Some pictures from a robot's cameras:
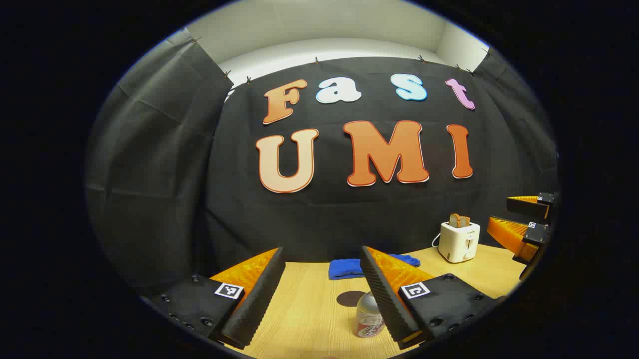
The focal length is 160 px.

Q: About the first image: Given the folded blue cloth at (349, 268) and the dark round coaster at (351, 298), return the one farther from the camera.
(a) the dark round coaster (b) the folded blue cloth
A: (b)
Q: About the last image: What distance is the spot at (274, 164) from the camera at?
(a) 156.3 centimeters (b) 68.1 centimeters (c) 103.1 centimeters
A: (b)
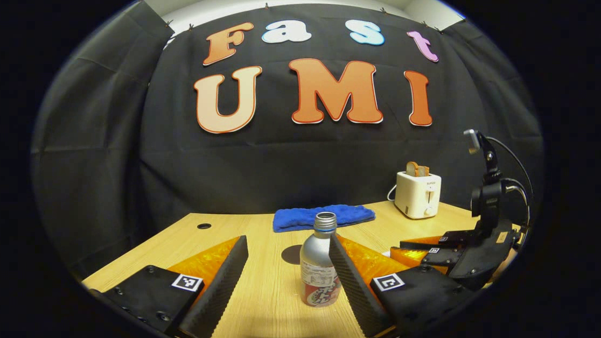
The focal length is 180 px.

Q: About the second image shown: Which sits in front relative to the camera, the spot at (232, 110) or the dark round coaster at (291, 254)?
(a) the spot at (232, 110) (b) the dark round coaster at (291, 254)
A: (b)
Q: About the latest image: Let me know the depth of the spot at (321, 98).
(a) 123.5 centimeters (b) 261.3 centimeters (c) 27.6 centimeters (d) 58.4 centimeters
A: (d)
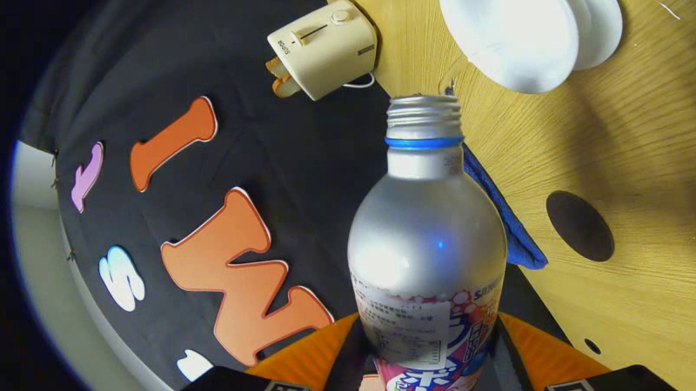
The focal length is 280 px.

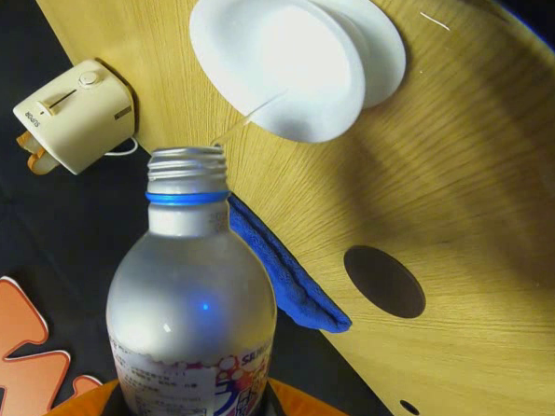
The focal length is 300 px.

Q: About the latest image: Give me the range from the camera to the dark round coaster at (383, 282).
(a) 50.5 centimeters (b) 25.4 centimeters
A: (b)
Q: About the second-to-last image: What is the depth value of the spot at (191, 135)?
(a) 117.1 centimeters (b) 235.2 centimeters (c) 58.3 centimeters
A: (c)
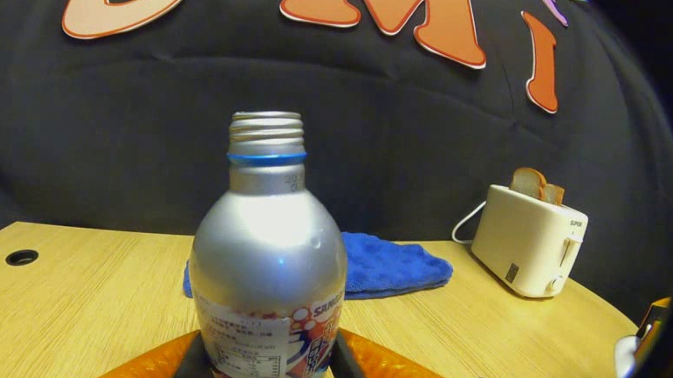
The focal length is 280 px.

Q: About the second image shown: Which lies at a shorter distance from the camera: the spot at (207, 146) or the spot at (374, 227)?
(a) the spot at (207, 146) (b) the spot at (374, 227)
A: (b)
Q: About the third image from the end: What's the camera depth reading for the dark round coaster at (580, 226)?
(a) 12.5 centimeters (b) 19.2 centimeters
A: (b)
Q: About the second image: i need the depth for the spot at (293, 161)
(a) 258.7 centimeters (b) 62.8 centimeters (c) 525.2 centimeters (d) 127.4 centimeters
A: (b)
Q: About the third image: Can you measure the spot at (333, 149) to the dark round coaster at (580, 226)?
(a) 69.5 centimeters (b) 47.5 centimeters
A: (b)
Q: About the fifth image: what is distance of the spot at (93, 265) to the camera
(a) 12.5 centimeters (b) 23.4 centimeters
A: (b)
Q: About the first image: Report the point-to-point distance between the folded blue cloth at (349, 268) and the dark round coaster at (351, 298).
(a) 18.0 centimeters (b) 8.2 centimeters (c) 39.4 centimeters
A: (a)
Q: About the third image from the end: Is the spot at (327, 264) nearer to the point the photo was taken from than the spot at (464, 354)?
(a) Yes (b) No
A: (b)
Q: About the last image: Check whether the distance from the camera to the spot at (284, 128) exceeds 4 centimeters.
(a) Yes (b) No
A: (a)
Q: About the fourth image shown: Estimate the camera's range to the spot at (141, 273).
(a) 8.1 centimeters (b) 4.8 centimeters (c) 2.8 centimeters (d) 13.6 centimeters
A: (a)
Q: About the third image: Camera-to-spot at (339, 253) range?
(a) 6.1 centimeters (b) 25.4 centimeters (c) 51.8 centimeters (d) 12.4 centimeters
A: (c)
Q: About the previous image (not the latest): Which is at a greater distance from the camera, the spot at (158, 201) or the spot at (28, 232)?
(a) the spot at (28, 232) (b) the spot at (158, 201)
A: (a)
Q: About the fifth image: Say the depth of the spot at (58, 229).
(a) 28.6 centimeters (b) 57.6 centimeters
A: (a)
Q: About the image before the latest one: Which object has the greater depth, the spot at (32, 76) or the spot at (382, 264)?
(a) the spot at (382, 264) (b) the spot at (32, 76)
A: (b)
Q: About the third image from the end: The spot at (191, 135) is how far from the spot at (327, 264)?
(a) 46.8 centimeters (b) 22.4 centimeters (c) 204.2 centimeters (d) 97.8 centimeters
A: (a)
